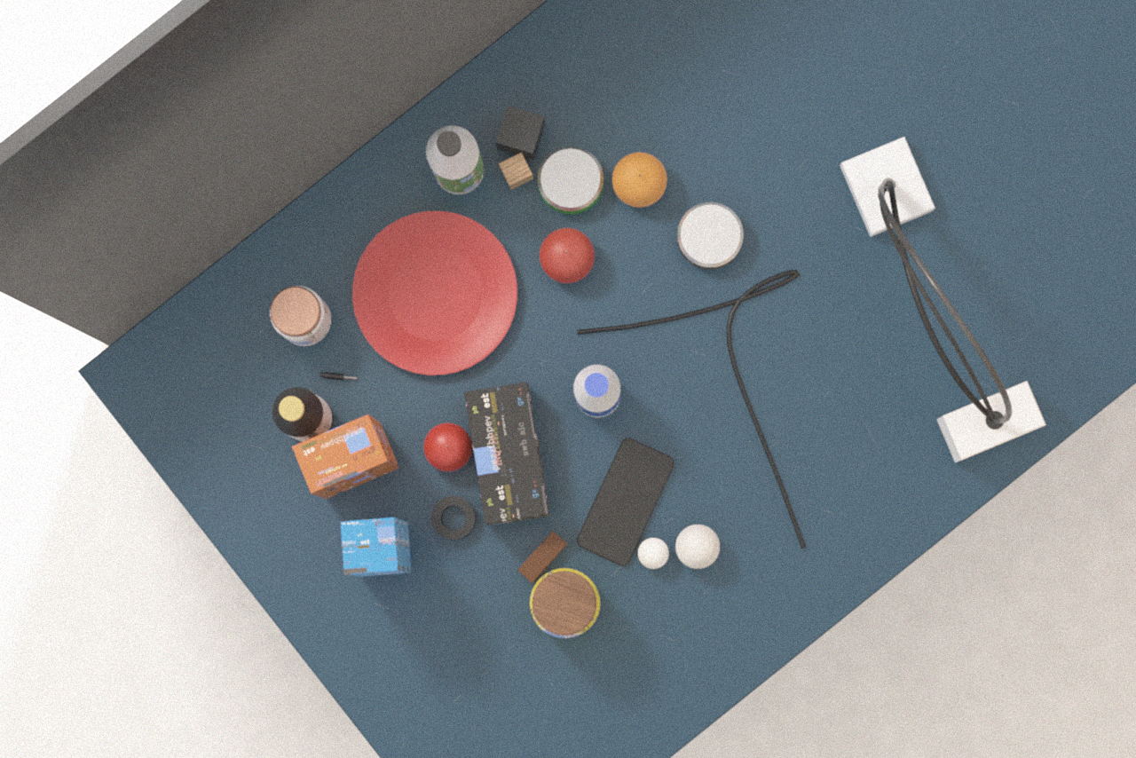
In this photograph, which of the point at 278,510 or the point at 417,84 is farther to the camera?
the point at 417,84

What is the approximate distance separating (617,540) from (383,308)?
0.43 meters

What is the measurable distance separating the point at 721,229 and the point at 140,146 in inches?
29.38

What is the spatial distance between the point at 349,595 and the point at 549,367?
392mm

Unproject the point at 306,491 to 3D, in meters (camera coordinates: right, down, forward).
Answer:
(-0.339, 0.146, 3.444)

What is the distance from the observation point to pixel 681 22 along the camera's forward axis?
3.48 m

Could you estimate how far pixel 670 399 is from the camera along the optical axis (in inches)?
135.56

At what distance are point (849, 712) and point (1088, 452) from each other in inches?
21.61

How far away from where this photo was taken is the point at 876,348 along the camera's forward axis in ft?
11.30

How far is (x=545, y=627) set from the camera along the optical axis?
329.6cm

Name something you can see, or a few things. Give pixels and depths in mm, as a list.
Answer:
- box (375,547): 3232 mm

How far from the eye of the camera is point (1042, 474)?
4.13 metres

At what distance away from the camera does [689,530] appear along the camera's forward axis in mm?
3384

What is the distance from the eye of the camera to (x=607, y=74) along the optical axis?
3481 mm

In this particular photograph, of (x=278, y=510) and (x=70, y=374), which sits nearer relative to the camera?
(x=278, y=510)

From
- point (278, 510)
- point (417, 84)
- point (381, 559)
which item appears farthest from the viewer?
point (417, 84)

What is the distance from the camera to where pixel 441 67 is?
4.07 metres

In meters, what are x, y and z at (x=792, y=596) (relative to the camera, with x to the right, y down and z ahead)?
(0.288, 0.279, 3.418)
